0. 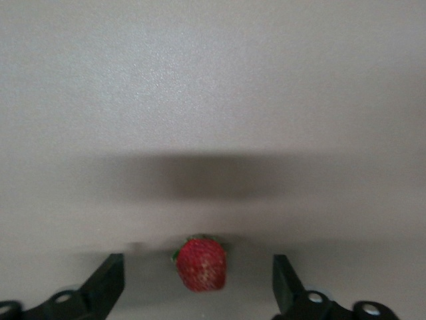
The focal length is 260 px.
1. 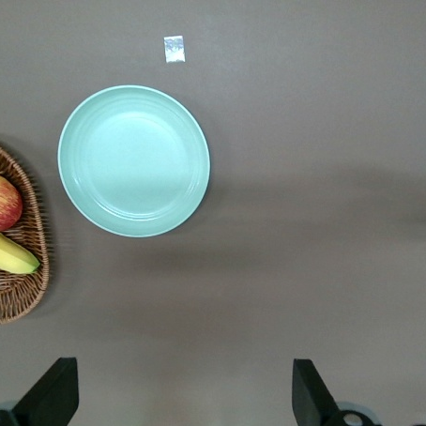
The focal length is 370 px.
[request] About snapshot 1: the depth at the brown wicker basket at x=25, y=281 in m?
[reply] 0.54 metres
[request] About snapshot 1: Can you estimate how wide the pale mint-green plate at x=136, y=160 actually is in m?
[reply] 0.20 metres
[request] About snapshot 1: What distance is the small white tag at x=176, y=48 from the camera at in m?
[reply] 0.46 metres
